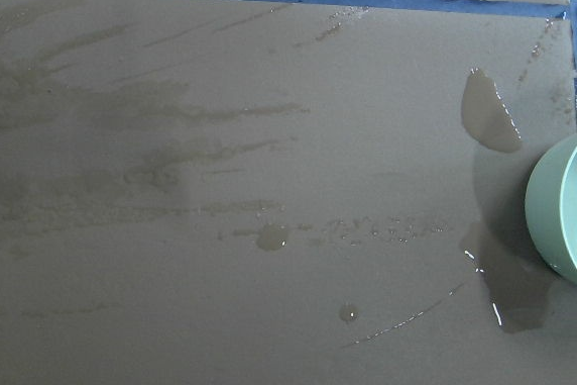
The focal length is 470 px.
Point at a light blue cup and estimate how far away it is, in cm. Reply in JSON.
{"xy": [551, 193], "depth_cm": 27.7}
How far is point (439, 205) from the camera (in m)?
0.301
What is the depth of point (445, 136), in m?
0.305
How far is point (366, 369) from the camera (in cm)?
28.5
